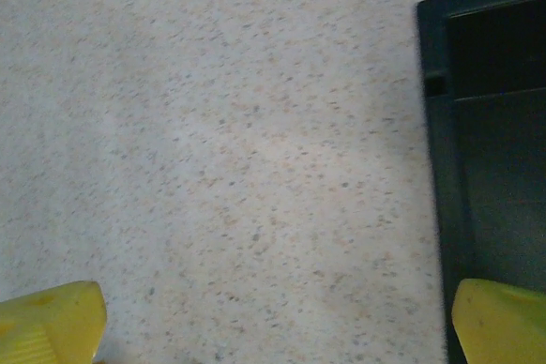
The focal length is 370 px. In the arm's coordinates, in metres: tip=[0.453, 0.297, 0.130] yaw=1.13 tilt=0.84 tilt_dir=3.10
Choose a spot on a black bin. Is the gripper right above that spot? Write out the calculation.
Black bin: at (506, 169)
Going straight down, the gripper lands at: (362, 287)
Offset right in the picture ≈ 0.074 m
Offset up in the picture ≈ 0.054 m
Picture right, in the arm's axes = (cos(yaw), sin(yaw)) = (cos(1.13), sin(1.13)) = (0.427, 0.904)
Picture up, in the arm's axes = (-sin(yaw), cos(yaw)) = (-0.904, 0.427)
Move = offset right · picture right + offset up · picture up = 0.074 · (0.427, 0.904) + 0.054 · (-0.904, 0.427) = (-0.017, 0.090) m
Goal = tip + move = (0.453, 0.297) + (-0.017, 0.090) = (0.436, 0.387) m
Length of the move = √((-0.017)² + 0.090²) = 0.092 m
Lined up (within 0.02 m)? 0.092 ≥ 0.02, so no
